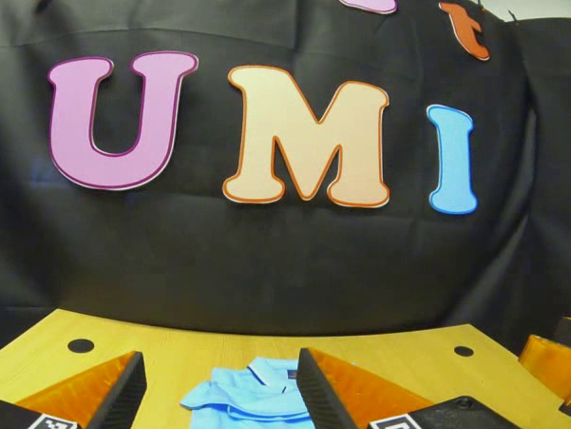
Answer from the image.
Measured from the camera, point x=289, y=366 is 47.2 centimeters away.
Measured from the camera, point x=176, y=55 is 47.4 centimeters away.
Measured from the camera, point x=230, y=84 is 50.8 centimeters away.
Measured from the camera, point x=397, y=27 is 57.3 centimeters away.
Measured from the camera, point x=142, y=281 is 53.3 centimeters away.
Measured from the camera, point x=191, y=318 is 56.6 centimeters away.
